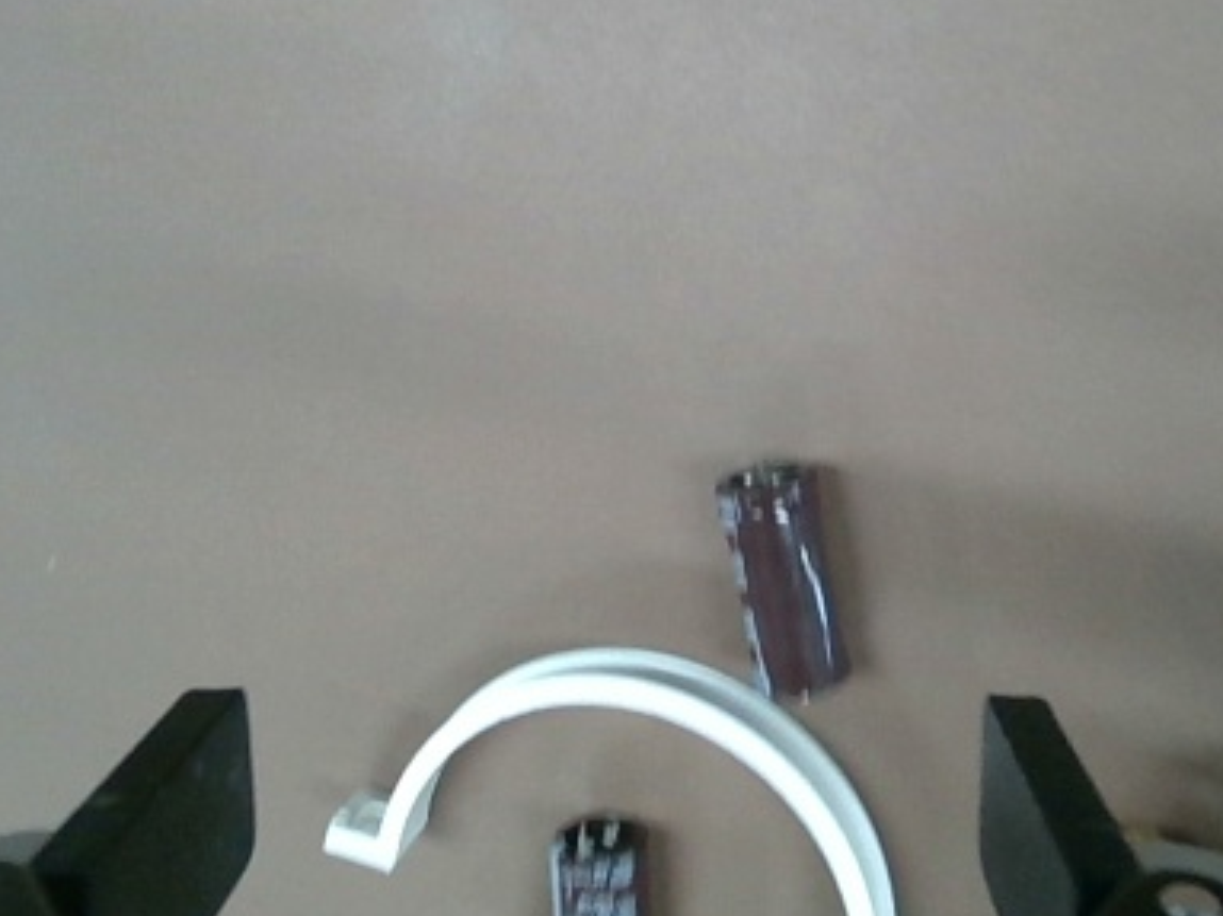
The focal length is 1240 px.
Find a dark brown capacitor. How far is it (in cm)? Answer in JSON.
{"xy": [771, 512], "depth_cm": 34.6}
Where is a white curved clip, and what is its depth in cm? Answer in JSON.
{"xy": [665, 687], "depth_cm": 36.1}
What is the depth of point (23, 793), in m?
0.46
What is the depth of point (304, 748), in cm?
42.3
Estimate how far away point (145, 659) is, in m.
0.44
